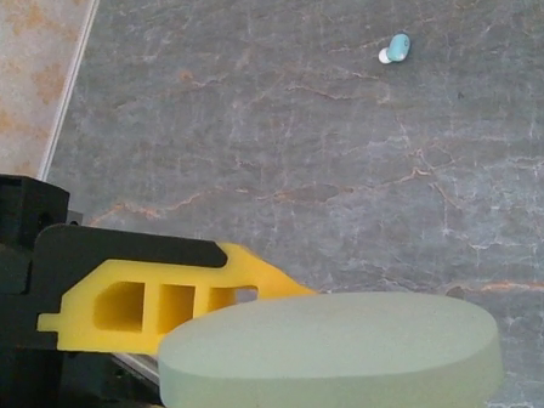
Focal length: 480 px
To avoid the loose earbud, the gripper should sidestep left.
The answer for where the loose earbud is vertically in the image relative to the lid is up.
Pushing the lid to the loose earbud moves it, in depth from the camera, farther
